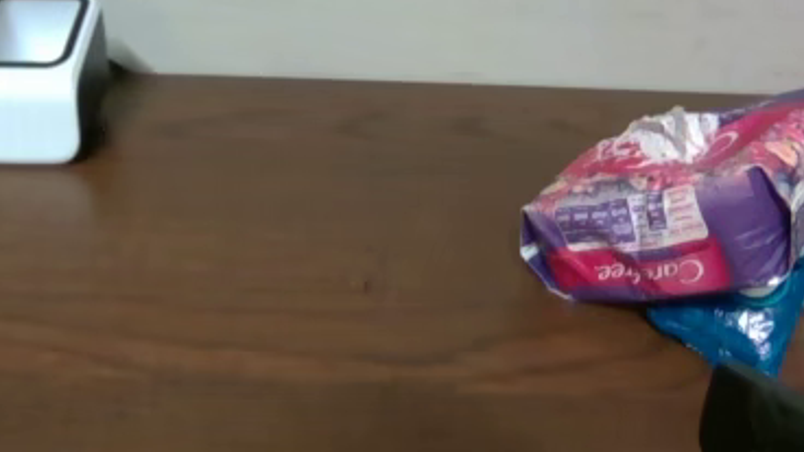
**Is 20 inches more than the distance from the fingertips to the blue wrapper near (732, 326)?**
Yes.

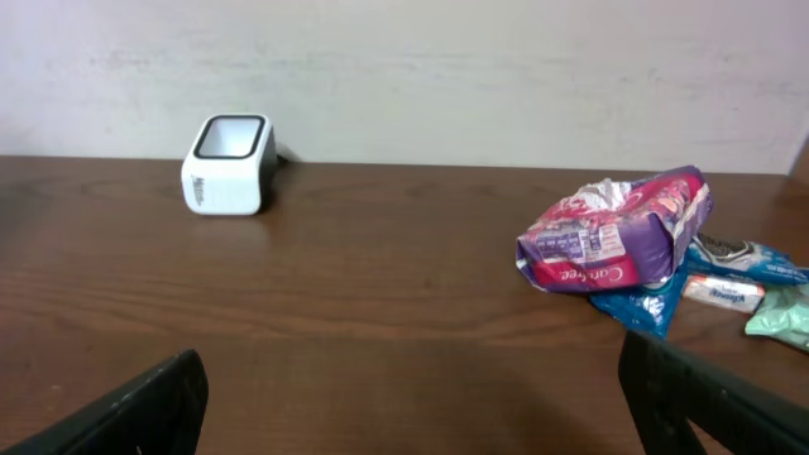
**Is 20 inches more than the distance from the fingertips to the blue wrapper near (641, 305)?**
Yes.

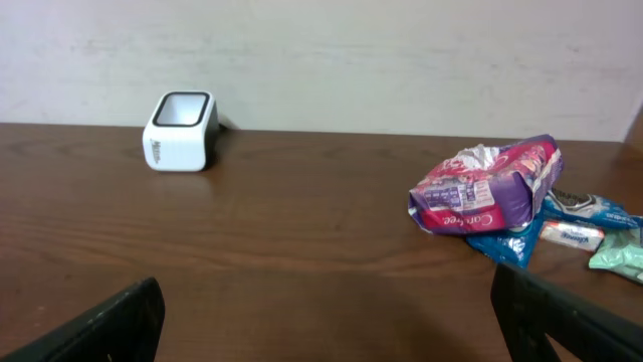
**Is 6.1 inches more than the distance from the fingertips to the blue wrapper near (507, 245)?**
No.

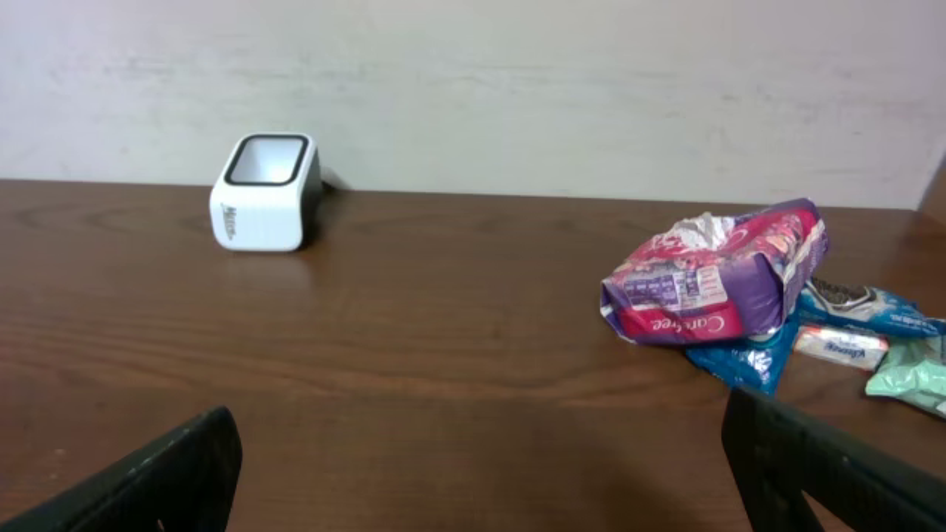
**Is 5.2 inches more than the distance from the fingertips to the blue wrapper near (744, 361)?**
No.

